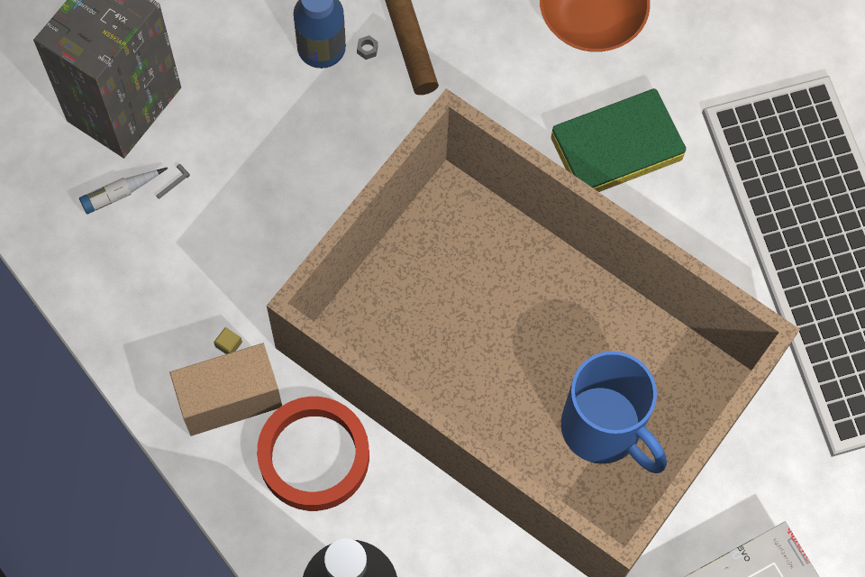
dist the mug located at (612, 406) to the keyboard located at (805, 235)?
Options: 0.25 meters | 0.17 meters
0.25 meters
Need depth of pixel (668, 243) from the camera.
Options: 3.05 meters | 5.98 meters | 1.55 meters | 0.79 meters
1.55 meters
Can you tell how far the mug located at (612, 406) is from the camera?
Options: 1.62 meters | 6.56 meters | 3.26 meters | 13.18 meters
1.62 meters
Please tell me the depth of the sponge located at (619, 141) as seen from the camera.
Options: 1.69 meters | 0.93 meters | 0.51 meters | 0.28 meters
1.69 meters
